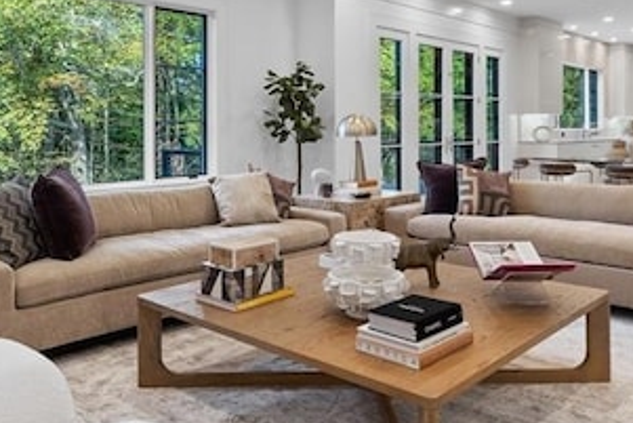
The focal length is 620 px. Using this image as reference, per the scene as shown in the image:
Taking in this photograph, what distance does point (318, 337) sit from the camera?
2297 mm

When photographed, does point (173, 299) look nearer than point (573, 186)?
Yes

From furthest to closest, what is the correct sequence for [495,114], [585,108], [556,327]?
[585,108]
[495,114]
[556,327]

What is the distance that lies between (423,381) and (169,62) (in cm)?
469

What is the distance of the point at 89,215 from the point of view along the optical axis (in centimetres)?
354

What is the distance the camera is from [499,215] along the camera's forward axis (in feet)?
15.6

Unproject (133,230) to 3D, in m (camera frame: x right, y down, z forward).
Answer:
(-1.21, 0.11, 4.10)

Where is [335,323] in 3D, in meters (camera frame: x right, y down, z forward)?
(0.07, 0.41, 2.45)

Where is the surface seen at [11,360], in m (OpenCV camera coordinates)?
(-0.92, 0.44, 1.91)

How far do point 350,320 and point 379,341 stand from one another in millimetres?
369

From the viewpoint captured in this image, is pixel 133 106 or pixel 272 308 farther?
pixel 133 106

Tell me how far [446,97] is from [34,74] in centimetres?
534

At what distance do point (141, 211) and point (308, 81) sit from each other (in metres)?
2.85

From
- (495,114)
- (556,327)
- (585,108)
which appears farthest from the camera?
(585,108)

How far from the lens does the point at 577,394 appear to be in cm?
284

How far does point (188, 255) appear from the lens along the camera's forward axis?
3.73 metres

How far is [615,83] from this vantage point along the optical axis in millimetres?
12933

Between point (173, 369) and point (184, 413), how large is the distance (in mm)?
472

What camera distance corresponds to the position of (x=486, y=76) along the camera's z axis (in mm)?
9155

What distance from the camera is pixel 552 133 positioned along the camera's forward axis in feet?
33.2

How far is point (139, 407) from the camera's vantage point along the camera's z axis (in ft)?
8.82

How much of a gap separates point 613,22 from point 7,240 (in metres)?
10.0

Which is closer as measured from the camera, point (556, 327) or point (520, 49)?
point (556, 327)
